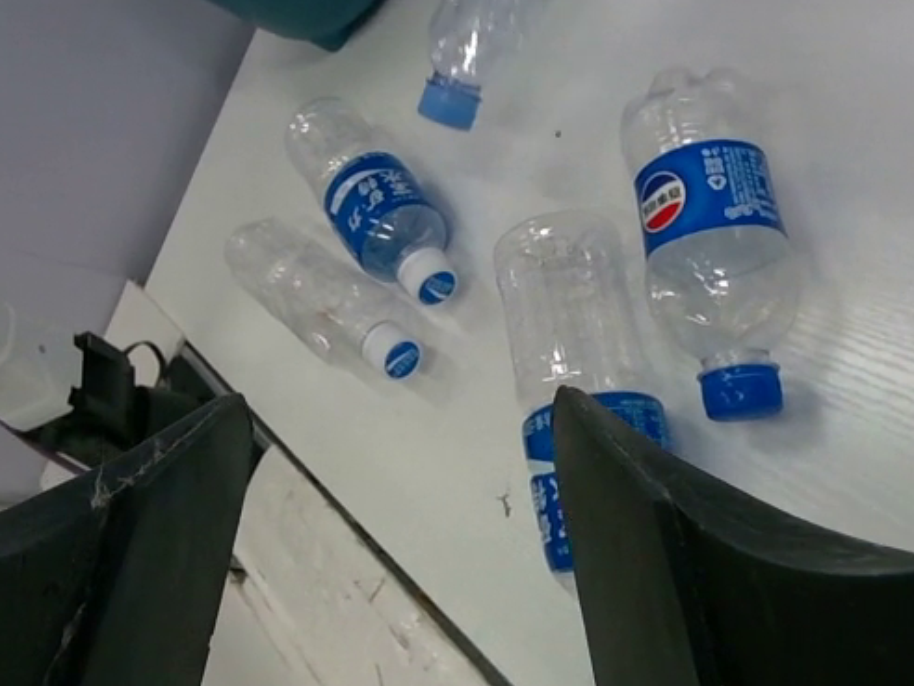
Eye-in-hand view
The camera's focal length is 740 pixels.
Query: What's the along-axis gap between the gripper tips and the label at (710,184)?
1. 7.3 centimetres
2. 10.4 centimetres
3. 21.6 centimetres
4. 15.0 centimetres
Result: 4
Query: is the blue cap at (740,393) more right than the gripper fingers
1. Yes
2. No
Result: 1
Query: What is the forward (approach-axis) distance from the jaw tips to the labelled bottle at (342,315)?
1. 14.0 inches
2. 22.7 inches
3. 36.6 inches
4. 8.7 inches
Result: 4
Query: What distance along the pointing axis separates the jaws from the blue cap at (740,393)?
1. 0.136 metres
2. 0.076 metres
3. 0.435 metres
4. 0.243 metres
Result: 2
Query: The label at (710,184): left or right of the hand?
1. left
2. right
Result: 2
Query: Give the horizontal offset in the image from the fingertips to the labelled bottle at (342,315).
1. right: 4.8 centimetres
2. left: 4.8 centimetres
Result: 2
